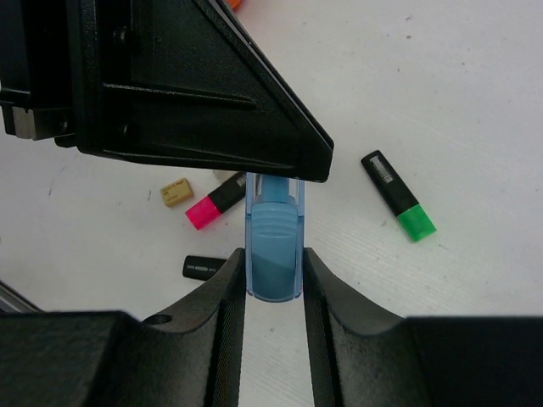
[request] Work out which of the surface at (x=253, y=19) and the surface at (x=443, y=184) is closer to the camera.
[reply] The surface at (x=443, y=184).
[request] does the surface at (x=27, y=170) exceed 19 cm in distance from the camera
[reply] Yes.
[request] From the camera's point of view, is the surface at (x=428, y=41) or the green highlighter at (x=399, y=195) farther away?
[reply] The surface at (x=428, y=41).
